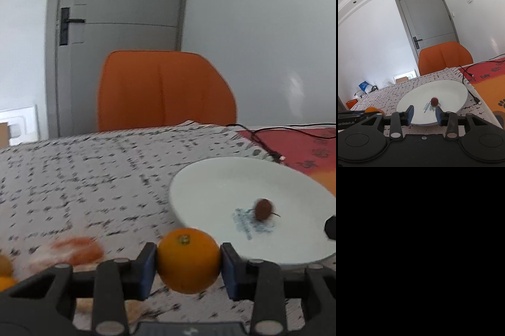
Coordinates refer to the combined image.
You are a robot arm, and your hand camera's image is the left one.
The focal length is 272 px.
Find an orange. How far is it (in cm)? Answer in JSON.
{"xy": [188, 259], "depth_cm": 12.4}
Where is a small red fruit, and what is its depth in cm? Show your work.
Pixel: (263, 210)
Endpoints: (263, 198), (263, 221)
Span in pixels = 221 − 198 = 23 px
Real span ≈ 2.7 cm
Distance = focal length × real span ÷ span in pixels = 272 × 2.7 ÷ 23 = 31.9 cm
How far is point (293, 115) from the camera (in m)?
1.007
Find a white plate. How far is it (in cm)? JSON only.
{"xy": [218, 181], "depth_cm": 35.0}
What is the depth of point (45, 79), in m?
1.360
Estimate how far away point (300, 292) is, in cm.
9.0
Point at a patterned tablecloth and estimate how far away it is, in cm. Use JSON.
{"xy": [46, 189], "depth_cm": 31.8}
